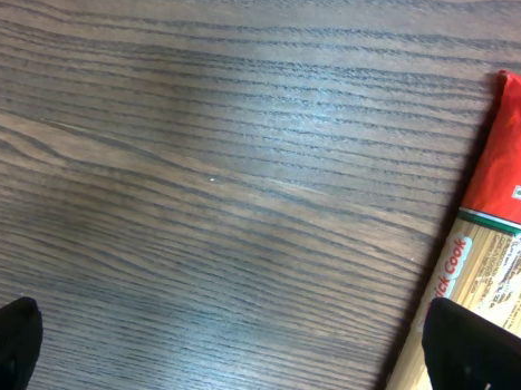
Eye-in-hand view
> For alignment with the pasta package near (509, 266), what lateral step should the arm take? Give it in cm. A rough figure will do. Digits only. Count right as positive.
+13
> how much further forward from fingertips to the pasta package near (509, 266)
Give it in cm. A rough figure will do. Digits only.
6
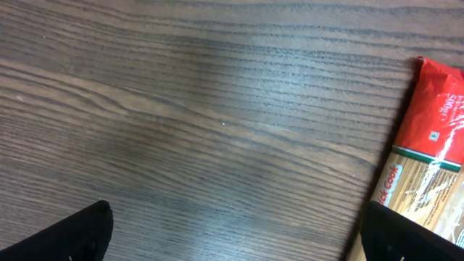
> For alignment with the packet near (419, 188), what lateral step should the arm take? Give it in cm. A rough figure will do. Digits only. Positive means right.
+13
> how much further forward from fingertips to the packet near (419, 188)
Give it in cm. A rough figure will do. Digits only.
6
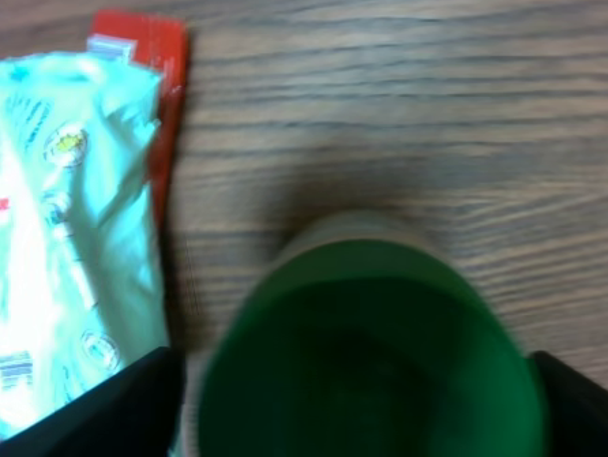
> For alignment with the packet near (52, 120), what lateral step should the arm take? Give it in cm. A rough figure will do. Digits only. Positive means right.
-8
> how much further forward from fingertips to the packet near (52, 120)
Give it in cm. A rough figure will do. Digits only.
4
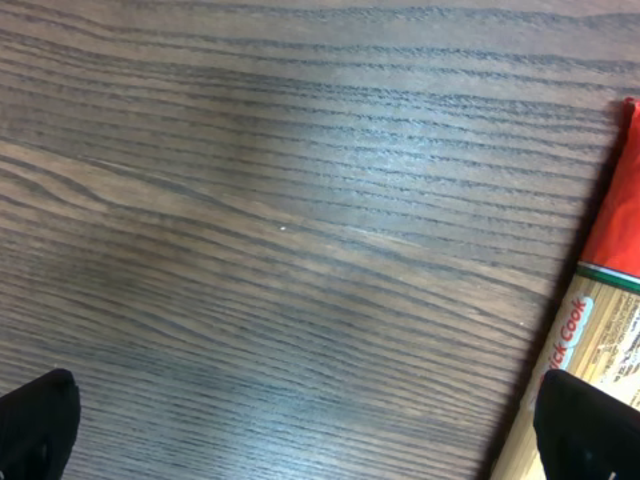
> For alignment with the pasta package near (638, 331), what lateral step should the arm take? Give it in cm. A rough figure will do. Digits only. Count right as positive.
+13
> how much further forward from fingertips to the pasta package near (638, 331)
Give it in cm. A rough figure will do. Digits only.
6
